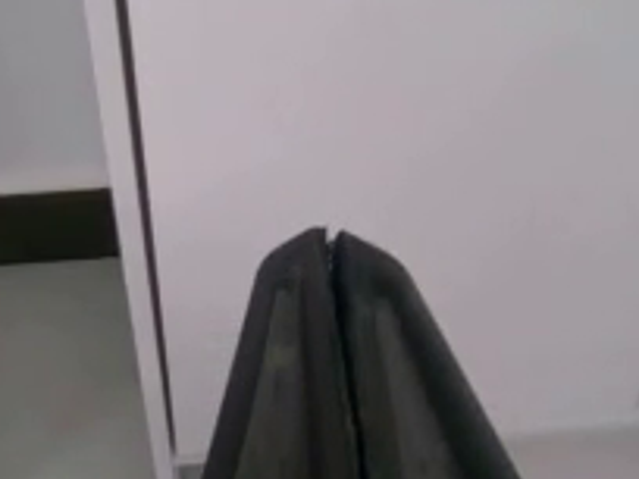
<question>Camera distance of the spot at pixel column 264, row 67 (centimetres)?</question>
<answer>About 34.4 cm.</answer>
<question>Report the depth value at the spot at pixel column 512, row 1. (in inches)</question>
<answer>I'd estimate 13.4 in.</answer>
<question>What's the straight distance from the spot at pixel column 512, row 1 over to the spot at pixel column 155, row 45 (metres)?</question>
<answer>It comes to 0.115 m.</answer>
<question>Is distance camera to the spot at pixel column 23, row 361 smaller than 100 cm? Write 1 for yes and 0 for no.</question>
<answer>1</answer>
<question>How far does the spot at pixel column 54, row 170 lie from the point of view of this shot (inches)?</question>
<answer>Looks like 28.0 in.</answer>
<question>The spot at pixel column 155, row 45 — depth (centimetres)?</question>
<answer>Approximately 33.0 cm.</answer>
